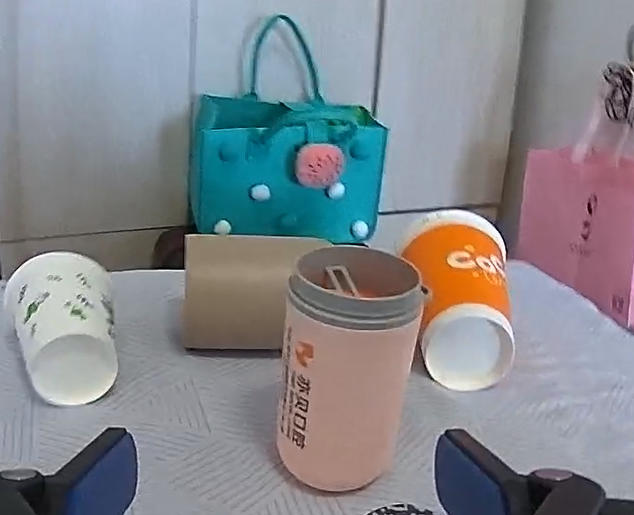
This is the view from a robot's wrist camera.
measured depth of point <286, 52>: 111.3 cm
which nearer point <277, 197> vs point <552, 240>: point <277, 197>
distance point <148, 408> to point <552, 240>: 97.1 cm
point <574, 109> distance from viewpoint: 121.4 cm
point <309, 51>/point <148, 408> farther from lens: point <309, 51>
